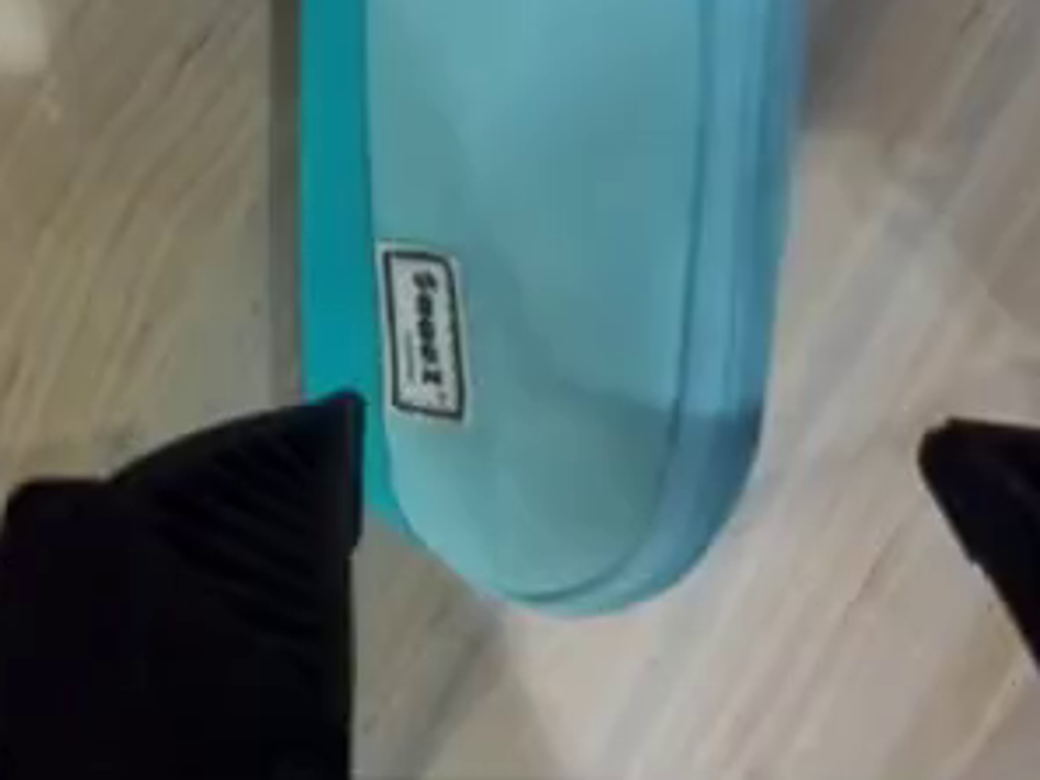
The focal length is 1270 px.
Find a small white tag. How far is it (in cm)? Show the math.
Location: (421, 288)
Edge pixels: (420, 251), (430, 418)
Size in pixels = √((430 − 420)² + (418 − 251)²) = 167 px
True size ≈ 3.2 cm
Distance from the camera = focal length × true size / size in pixels = 1270 × 3.2 / 167 = 24.3 cm
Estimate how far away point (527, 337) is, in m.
0.22
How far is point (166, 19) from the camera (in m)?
0.26
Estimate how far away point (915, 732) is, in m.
0.36
